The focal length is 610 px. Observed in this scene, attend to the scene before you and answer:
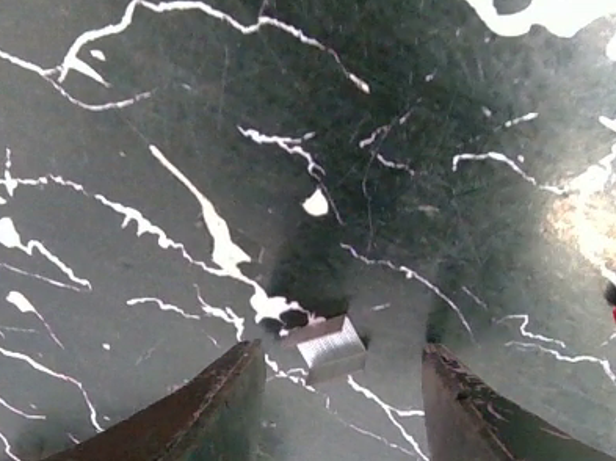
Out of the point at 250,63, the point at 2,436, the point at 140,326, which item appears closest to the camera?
the point at 250,63

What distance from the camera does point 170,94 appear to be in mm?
135

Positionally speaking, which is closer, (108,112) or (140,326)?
(108,112)

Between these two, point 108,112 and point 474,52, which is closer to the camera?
point 474,52

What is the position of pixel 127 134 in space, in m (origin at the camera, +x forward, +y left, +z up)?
(0.141, 0.040, 0.021)

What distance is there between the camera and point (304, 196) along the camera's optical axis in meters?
0.138

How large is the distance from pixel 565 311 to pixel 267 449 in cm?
9.3

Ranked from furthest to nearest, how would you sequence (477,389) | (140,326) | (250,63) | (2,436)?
(2,436) > (140,326) > (250,63) > (477,389)

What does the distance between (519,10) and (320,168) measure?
5.0 cm

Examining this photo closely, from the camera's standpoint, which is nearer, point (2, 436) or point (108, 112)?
point (108, 112)

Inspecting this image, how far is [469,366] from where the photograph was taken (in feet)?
0.484

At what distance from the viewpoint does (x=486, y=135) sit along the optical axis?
0.404ft

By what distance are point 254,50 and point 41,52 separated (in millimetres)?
48

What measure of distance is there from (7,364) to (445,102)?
147mm

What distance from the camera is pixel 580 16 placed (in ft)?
0.362

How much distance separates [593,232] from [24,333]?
5.98 inches

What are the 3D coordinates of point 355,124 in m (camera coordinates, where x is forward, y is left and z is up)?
(0.129, -0.010, 0.022)

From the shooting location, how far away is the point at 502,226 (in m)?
0.130

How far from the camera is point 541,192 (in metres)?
0.125

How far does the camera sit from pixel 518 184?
12.6cm

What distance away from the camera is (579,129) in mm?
118

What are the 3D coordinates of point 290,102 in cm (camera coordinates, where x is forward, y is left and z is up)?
(13.0, 0.3, 2.6)

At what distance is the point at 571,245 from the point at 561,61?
39 mm
